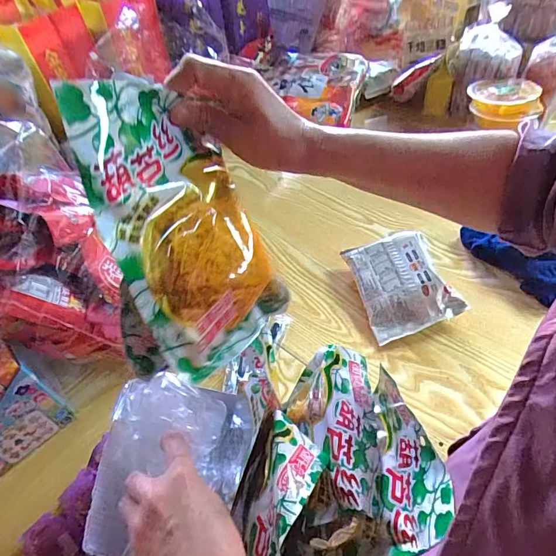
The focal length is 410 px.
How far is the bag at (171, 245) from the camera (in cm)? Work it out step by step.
Edge pixels: (115, 73), (201, 382)
True size ≈ 24.1 cm
Apparent size = √((201 − 115)² + (382 − 73)²) = 321 px
Distance from the camera = focal length × true size / apparent size = 410 × 24.1 / 321 = 30.8 cm
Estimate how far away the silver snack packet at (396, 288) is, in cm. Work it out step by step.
Edge pixels: (387, 235), (424, 329)
True size ≈ 16.4 cm
Apparent size = √((424 − 387)² + (329 − 235)²) = 101 px
Distance from the camera = focal length × true size / apparent size = 410 × 16.4 / 101 = 66.6 cm
